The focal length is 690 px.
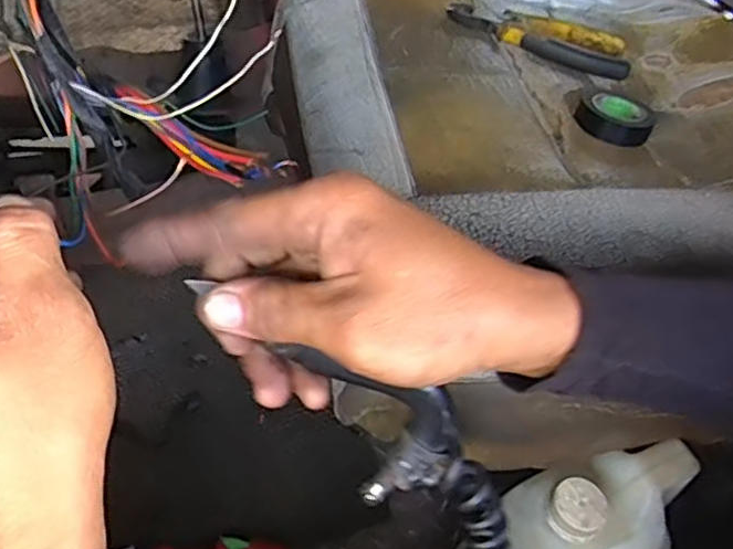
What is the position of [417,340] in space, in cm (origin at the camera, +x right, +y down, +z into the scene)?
(1.7, 2.3, 24.2)

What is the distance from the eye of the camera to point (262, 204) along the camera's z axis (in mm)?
256

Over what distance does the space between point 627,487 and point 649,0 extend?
0.506 meters

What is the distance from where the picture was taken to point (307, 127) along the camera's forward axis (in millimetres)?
521

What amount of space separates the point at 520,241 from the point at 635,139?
0.149 metres

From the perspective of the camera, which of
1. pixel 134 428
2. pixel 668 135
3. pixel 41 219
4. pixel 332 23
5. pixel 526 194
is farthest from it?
pixel 134 428

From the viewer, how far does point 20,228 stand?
23.4cm

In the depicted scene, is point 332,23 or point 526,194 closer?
point 526,194

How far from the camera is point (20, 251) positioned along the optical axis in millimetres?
231

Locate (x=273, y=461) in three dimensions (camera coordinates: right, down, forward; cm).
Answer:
(-8.7, 17.2, 65.0)

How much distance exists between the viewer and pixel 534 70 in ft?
1.785

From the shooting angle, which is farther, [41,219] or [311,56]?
[311,56]

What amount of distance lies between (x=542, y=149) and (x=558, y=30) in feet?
0.625

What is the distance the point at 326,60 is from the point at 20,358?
38.7cm

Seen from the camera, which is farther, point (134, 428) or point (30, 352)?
point (134, 428)

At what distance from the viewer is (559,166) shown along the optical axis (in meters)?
0.453

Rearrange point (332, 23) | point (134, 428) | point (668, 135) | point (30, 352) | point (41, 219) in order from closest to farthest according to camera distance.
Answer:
point (30, 352) < point (41, 219) < point (668, 135) < point (332, 23) < point (134, 428)

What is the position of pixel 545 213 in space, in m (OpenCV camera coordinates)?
(0.108, -0.037, 0.420)

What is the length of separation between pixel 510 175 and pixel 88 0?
1.162m

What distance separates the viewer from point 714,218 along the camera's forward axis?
0.434 metres

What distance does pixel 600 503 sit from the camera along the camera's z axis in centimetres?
40.1

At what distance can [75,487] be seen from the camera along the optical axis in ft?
0.739

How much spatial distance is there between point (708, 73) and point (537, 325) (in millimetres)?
472
